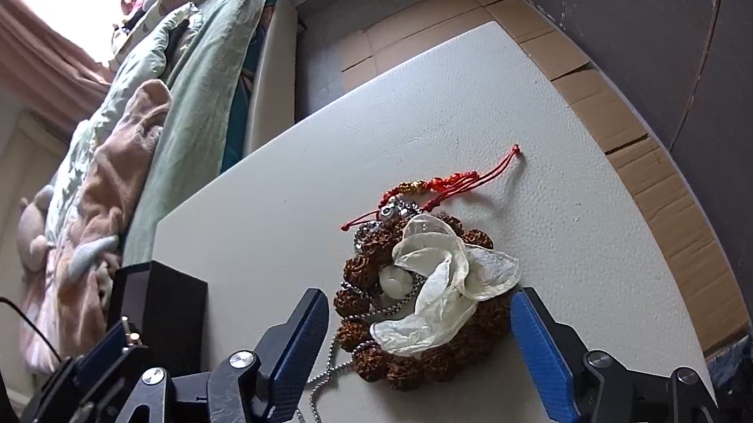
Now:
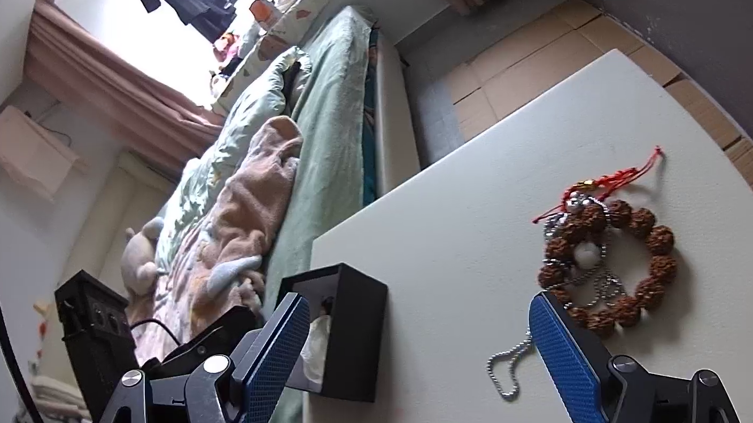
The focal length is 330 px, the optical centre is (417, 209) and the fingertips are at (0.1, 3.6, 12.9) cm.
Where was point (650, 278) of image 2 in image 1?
[473, 320]
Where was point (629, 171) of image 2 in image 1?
[469, 175]
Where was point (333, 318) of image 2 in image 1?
[143, 321]
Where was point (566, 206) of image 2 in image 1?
[379, 214]
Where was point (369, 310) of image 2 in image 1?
[186, 311]
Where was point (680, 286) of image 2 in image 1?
[514, 334]
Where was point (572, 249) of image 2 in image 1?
[377, 272]
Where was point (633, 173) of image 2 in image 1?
[473, 178]
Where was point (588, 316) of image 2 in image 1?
[386, 363]
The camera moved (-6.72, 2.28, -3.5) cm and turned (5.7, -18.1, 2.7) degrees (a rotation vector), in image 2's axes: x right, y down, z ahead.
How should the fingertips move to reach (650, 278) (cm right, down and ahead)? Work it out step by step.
Same point in image 1: (473, 320)
Lens distortion: too large to triangulate
Depth by eye ≈ 15.1 cm
Right of the camera ≈ 13.3 cm
Down from the camera ≈ 3.9 cm
Offset = (right, down, depth) - fingertips = (13.3, 3.9, 15.1) - (0.1, 3.6, 12.9) = (13.2, 0.3, 2.2) cm
Between the fingers? no
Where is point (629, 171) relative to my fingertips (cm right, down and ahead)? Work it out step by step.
Same point in image 1: (469, 175)
Lens distortion: too large to triangulate
Depth by eye ≈ 19.1 cm
Right of the camera ≈ 14.5 cm
Down from the camera ≈ -2.6 cm
Offset = (right, down, depth) - fingertips = (14.5, -2.6, 19.1) - (0.1, 3.6, 12.9) = (14.4, -6.2, 6.2) cm
Between the fingers? no
